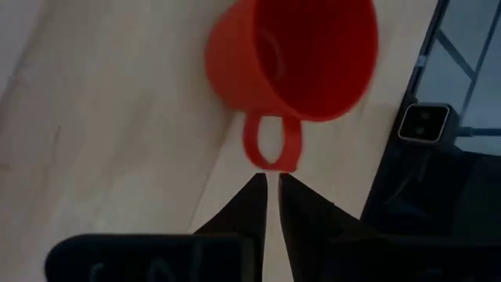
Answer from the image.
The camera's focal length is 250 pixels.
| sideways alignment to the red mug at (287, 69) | 1.7 centimetres to the right |
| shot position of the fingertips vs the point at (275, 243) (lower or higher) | Higher |
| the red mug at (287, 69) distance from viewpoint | 19.9 centimetres |
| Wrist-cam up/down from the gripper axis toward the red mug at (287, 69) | Up |
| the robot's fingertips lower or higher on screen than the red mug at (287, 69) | Lower |
